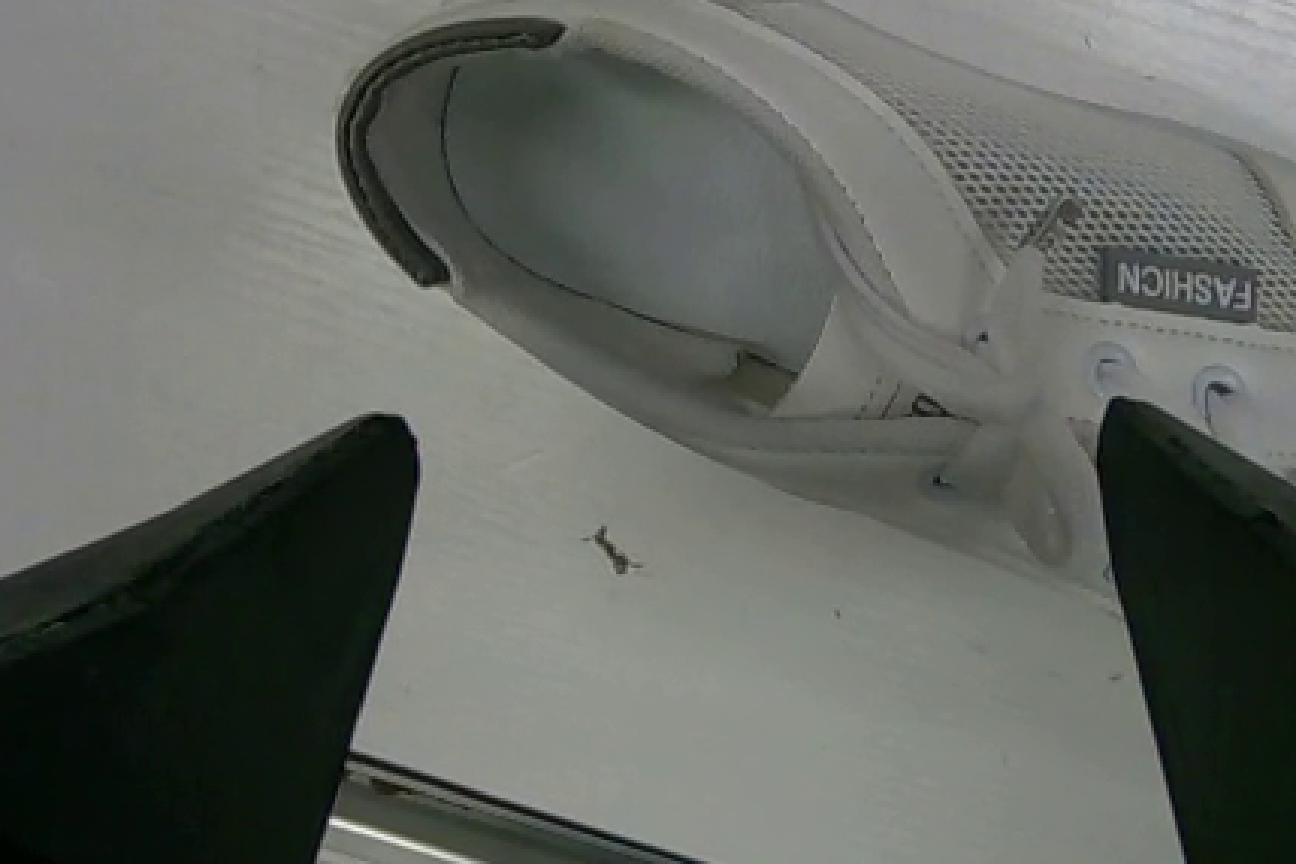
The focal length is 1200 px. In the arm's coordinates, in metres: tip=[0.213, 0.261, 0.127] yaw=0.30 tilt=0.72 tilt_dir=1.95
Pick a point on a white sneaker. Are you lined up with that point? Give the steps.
White sneaker: at (871, 270)
Going straight down, the gripper lands at: (774, 381)
Error right in the picture: about 0.015 m
Error up in the picture: about 0.016 m
Picture right, in the arm's axes = (cos(yaw), sin(yaw)) = (cos(0.30), sin(0.30)) = (0.955, 0.296)
Picture up, in the arm's axes = (-sin(yaw), cos(yaw)) = (-0.296, 0.955)
Move = error right * picture right + error up * picture up = 0.015 * (0.955, 0.296) + 0.016 * (-0.296, 0.955) = (0.010, 0.020) m
New position = tip + move = (0.213, 0.261) + (0.010, 0.020) = (0.223, 0.281) m
Length of the move = sqrt(0.010^2 + 0.020^2) = 0.022 m
Lined up (within 0.02 m)? 0.022 >= 0.02, so no
